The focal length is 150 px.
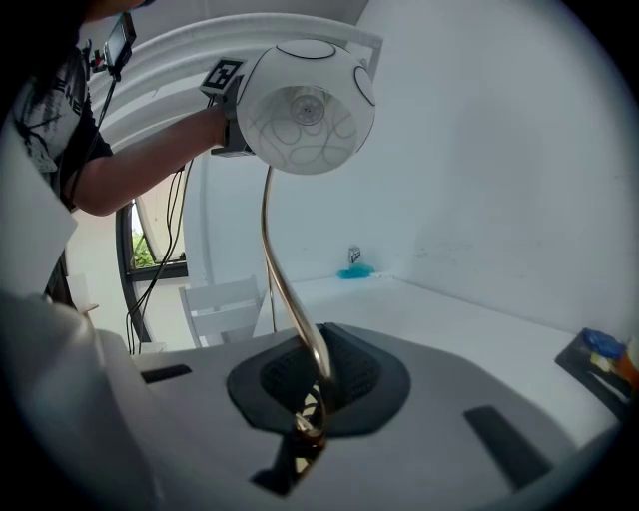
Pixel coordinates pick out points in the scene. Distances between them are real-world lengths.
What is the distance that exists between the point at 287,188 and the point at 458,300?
35.22 inches

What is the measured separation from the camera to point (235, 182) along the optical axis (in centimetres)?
69.2

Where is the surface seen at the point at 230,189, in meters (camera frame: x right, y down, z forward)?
(-0.485, -0.340, 0.688)

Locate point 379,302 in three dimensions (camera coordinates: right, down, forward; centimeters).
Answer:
(19.1, 16.3, 46.6)

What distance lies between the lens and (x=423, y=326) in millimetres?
301

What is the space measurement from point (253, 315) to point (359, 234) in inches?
29.21

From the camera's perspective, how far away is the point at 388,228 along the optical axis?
0.698 meters

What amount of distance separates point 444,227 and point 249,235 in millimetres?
845

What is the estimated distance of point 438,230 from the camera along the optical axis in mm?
436

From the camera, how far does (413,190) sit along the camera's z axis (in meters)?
0.512

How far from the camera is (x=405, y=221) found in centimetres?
58.5

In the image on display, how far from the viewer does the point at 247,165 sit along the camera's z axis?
0.700 m

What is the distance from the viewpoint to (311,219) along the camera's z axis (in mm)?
813

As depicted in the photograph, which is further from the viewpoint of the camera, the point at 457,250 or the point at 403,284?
the point at 403,284

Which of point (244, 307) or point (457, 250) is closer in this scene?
point (457, 250)

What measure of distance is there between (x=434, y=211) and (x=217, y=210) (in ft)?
3.179

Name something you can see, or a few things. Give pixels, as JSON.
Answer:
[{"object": "round white shade", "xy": [307, 110]}, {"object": "stem", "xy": [279, 269]}]

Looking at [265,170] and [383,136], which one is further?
[265,170]
